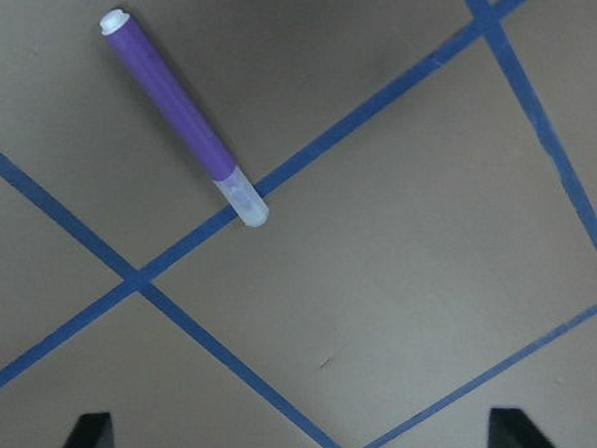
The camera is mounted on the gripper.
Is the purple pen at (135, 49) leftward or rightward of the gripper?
It's left for the purple pen at (135, 49).
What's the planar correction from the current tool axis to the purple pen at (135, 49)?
Go 2.6 inches left and 4.5 inches up.
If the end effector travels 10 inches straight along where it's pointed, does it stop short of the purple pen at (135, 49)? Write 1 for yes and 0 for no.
0
